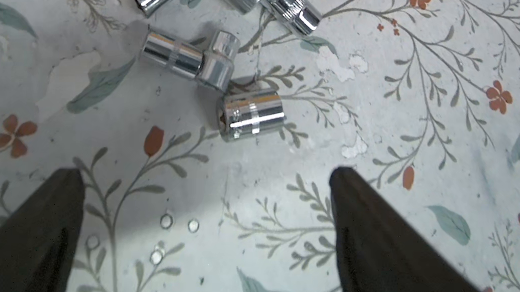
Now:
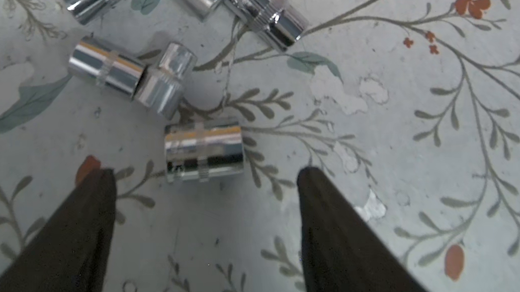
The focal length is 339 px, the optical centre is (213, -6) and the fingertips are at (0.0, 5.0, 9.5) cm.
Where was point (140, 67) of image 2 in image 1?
[199, 53]
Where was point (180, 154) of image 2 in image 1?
[239, 118]
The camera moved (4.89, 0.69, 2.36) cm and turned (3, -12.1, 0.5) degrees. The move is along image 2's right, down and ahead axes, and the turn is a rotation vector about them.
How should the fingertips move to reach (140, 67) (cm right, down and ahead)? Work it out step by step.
In image 1: (199, 53)
Lens distortion: small
With the camera's turn undone = (199, 53) rotated by (-3, 12.1, -0.5) degrees = (272, 72)
Shift in x = 272 - 140 = 132 px
Pixels from centre = 272 - 213 = 59 px
Depth = (focal length × move right - pixels from centre × move ahead) / shift = (339 × 4.89 - 59 × 2.36) / 132 = (1657.71 - 139.24) / 132 = 1518.47 / 132 = 11.5 cm
Right of the camera ≈ -2.5 cm
Down from the camera ≈ 2.3 cm
From the fingertips = (right, down, depth) - fingertips = (-2.5, 2.3, 11.5) - (0.0, 5.0, 9.5) = (-2.5, -2.7, 2.0) cm
Between the fingers? no
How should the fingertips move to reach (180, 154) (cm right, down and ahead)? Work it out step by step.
In image 1: (239, 118)
Lens distortion: small
With the camera's turn undone = (239, 118) rotated by (-3, 12.1, -0.5) degrees = (316, 144)
Shift in x = 316 - 180 = 136 px
Pixels from centre = 316 - 213 = 103 px
Depth = (focal length × move right - pixels from centre × move ahead) / shift = (339 × 4.89 - 103 × 2.36) / 136 = (1657.71 - 243.08) / 136 = 1414.63 / 136 = 10.4 cm
Right of the camera ≈ -1.0 cm
Down from the camera ≈ 4.6 cm
From the fingertips = (right, down, depth) - fingertips = (-1.0, 4.6, 10.4) - (0.0, 5.0, 9.5) = (-1.0, -0.4, 0.9) cm
Between the fingers? maybe
